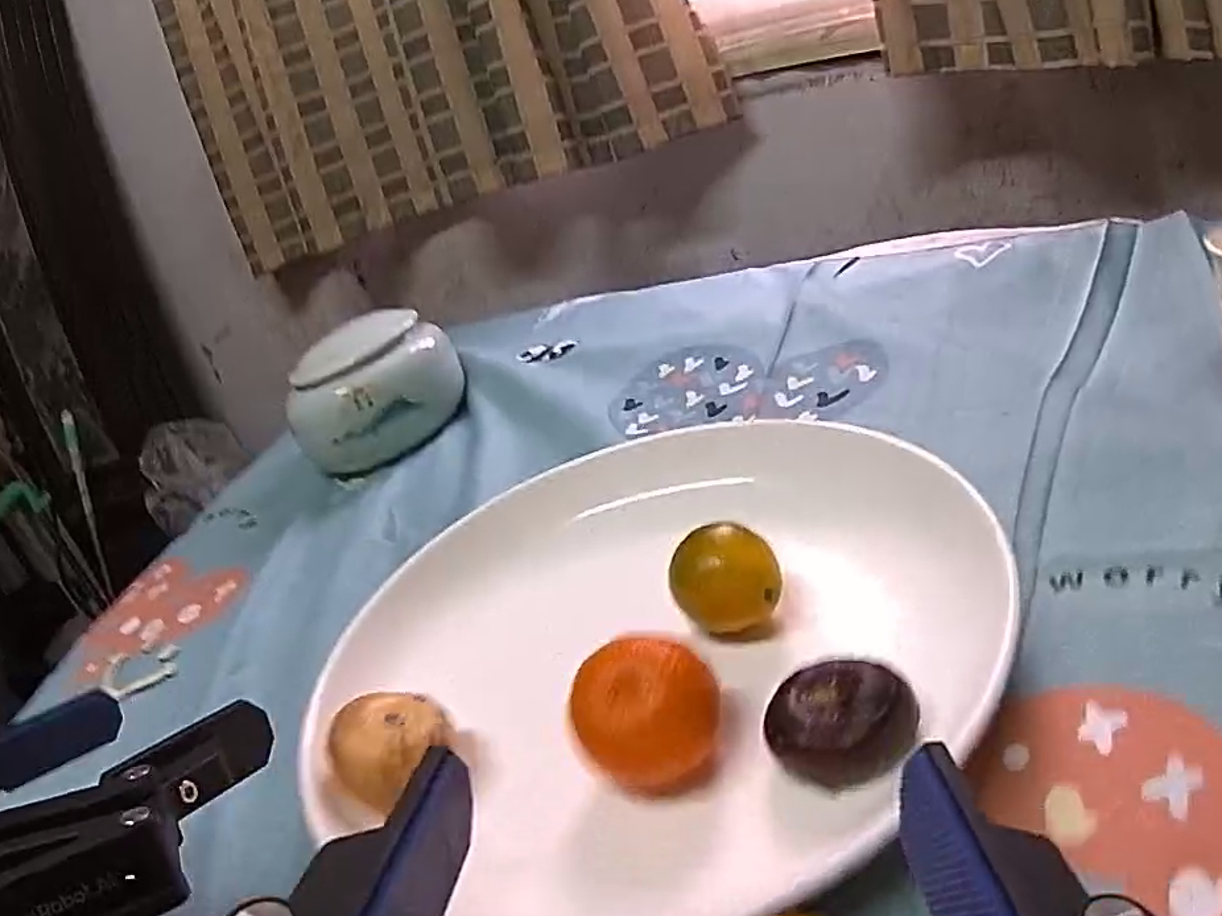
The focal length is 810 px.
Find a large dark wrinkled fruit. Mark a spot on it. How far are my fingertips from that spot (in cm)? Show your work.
Where the fingertips would meet: at (697, 775), depth ~ 12.9 cm
Large dark wrinkled fruit: at (836, 723), depth ~ 21.8 cm
Ahead = object depth - fingertip depth = 21.8 - 12.9 = 8.9 cm
Right of the fingertips ~ 3.9 cm
Down from the fingertips ~ 1.1 cm
Straight-line distance = sqrt(ahead**2 + right**2 + down**2) = sqrt(8.9**2 + 3.9**2 + 1.1**2) = 9.8 cm
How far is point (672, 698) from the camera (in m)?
0.234
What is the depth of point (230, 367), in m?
1.451
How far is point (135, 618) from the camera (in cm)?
46.6
